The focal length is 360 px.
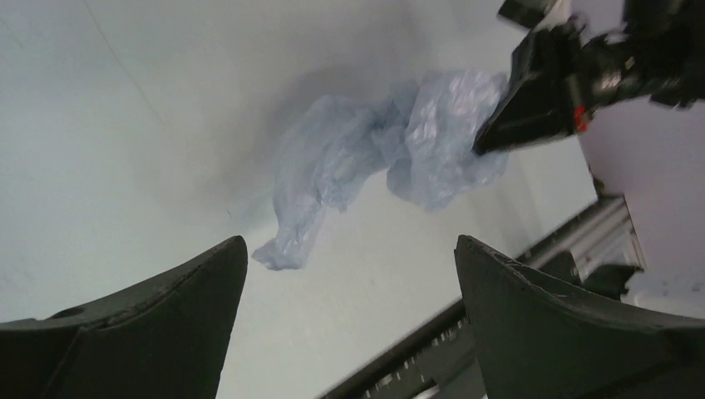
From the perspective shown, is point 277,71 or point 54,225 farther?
point 277,71

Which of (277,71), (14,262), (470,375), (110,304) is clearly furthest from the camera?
(470,375)

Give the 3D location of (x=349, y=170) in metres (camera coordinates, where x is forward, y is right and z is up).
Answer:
(0.342, -0.004, 0.029)

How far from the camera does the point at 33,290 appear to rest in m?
0.310

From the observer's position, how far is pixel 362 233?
0.453 meters

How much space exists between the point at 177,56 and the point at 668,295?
601 millimetres

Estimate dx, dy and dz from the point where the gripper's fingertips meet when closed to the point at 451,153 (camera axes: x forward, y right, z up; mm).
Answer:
(173, 90, 61)

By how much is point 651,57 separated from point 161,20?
46.3cm

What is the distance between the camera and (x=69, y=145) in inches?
12.91

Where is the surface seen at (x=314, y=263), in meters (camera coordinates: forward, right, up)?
(0.423, -0.047, -0.075)

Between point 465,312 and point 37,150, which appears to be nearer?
point 37,150

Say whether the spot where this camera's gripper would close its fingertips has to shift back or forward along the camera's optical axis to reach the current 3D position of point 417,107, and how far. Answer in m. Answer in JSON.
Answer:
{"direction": "forward", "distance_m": 0.160}

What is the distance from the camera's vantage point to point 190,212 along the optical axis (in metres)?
0.369

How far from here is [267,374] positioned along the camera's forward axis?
0.391 meters

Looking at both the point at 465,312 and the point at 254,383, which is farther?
the point at 465,312

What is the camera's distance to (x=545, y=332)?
0.079 metres

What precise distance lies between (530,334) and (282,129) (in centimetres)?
37.4

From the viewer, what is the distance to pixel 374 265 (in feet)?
1.501

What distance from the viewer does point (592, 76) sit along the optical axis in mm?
298

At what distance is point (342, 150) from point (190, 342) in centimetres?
25.4

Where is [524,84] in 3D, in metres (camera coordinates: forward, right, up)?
(0.317, 0.152, 0.104)

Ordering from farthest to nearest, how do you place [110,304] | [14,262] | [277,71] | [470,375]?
[470,375]
[277,71]
[14,262]
[110,304]

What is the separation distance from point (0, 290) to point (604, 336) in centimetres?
42.2

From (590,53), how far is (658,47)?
0.185 feet

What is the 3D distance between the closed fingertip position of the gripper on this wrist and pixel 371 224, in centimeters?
31.2

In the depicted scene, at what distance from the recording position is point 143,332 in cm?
7.6

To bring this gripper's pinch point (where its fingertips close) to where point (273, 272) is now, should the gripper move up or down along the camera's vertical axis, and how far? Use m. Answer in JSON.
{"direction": "down", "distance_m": 0.063}
